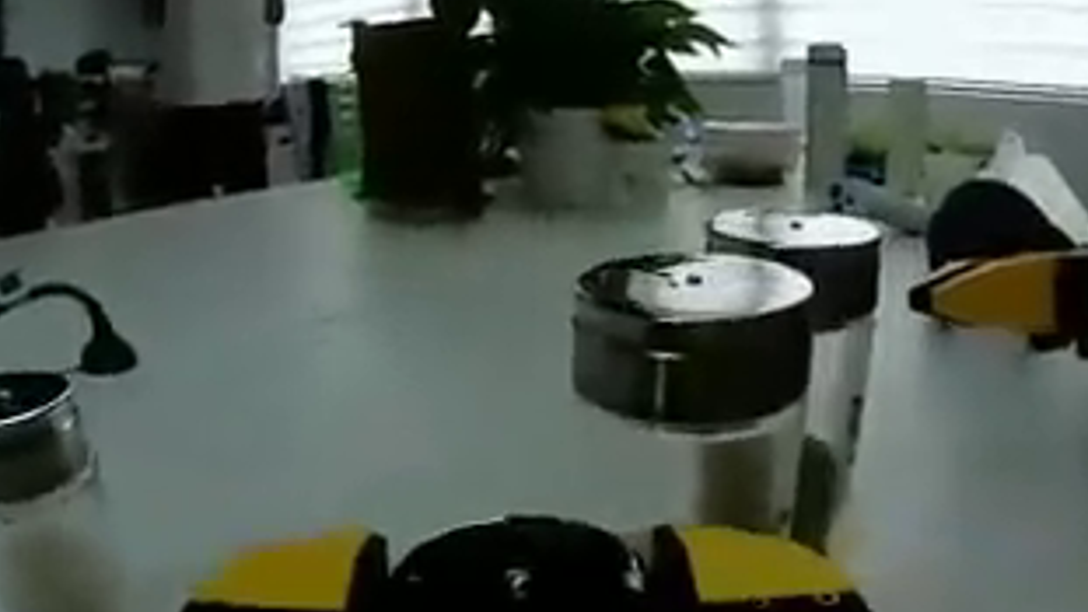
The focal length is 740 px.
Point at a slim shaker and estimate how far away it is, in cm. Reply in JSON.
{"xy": [694, 347], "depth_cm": 13.9}
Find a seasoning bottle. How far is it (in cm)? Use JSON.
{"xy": [26, 470], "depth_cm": 15.2}
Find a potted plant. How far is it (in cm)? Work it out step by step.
Location: (578, 33)
Opposite edges: (484, 109), (698, 13)
Apparent span = √((698 − 484)² + (109 − 13)²) = 235 px
Actual span ≈ 30.5 cm
Depth = focal length × actual span / apparent span = 740 × 30.5 / 235 = 96.0 cm
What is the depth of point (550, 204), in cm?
95.0
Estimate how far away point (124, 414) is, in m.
0.347
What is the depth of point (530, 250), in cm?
73.0
